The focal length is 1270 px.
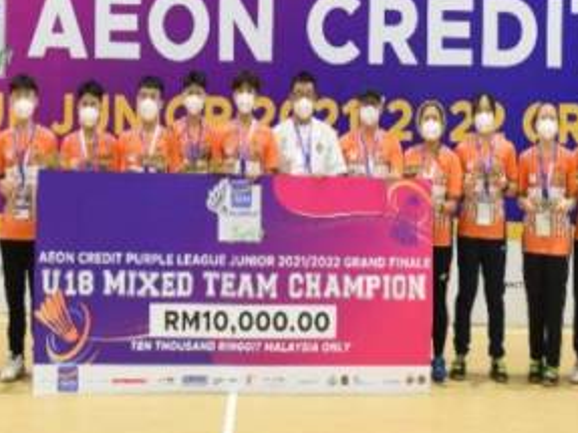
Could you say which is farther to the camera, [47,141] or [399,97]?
[399,97]

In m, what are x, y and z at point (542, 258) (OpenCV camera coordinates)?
(1.53, 0.26, 7.67)

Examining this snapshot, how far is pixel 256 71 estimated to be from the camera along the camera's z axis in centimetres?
1011

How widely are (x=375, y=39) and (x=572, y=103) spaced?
5.40ft

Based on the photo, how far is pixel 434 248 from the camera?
25.1 feet

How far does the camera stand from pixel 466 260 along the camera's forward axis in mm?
7772

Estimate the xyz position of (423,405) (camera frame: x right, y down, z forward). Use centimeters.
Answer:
(73, 103, 685)

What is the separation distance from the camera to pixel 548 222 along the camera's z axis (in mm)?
7673

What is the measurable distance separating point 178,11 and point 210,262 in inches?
144

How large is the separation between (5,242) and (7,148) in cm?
57

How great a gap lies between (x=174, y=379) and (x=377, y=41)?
4068 mm

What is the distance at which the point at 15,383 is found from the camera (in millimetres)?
7352

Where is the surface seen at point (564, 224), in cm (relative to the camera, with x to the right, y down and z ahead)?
(167, 5, 769)

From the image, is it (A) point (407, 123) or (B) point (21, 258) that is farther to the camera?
(A) point (407, 123)

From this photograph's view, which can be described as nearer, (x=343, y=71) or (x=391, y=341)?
(x=391, y=341)

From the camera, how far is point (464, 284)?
305 inches

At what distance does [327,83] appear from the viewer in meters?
10.1

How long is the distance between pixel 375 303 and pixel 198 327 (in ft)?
3.29

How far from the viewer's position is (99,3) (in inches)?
396

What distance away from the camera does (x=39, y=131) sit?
7.61 m

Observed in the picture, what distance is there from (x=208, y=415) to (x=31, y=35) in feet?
15.2
